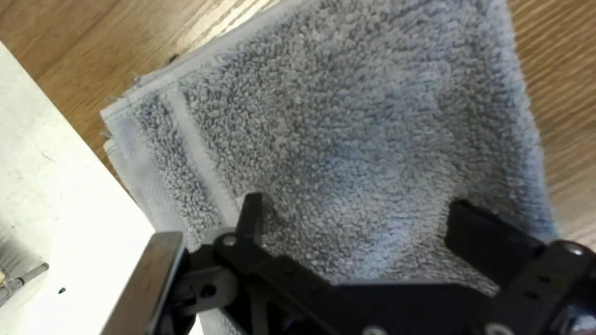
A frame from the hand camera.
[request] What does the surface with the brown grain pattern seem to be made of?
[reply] It looks like wood, or something with a wood-grain finish.
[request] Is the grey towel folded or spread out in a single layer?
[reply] The towel appears to be folded, with layered edges showing at one corner.
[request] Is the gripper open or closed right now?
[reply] It looks open.
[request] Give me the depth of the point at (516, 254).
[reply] About 3.9 inches from the camera.
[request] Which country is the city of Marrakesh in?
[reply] Morocco
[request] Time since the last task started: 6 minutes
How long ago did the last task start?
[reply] 6 minutes ago
